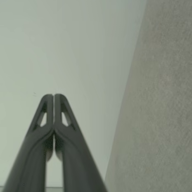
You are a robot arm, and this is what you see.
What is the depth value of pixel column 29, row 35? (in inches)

About 18.5 inches.

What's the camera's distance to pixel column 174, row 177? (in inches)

About 9.7 inches.

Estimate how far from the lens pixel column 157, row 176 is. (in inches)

About 11.0 inches.

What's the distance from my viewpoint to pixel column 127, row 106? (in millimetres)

About 386 millimetres.

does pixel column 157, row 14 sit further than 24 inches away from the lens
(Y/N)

N.

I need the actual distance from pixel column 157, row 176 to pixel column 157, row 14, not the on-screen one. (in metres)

About 0.209 metres.

